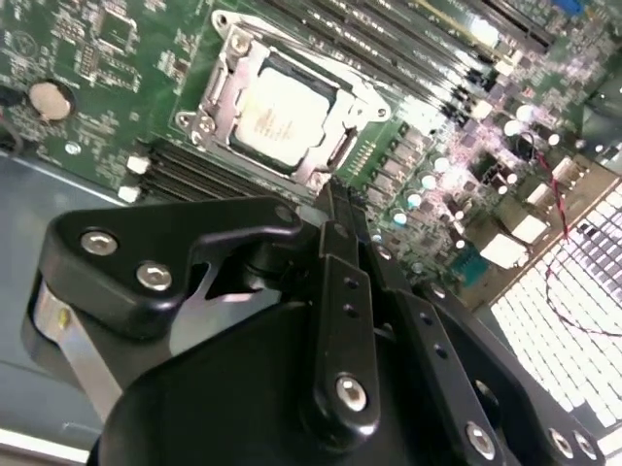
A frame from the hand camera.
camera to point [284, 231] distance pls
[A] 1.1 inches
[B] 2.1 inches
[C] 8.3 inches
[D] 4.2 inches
[D] 4.2 inches
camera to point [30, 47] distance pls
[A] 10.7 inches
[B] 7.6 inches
[B] 7.6 inches
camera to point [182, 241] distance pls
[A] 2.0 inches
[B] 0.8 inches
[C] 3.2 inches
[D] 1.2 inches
[C] 3.2 inches
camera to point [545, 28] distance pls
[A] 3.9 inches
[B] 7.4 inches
[B] 7.4 inches
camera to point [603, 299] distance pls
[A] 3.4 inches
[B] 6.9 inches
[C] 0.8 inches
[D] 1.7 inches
[B] 6.9 inches
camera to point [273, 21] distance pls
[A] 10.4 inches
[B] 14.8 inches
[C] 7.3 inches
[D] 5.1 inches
[C] 7.3 inches
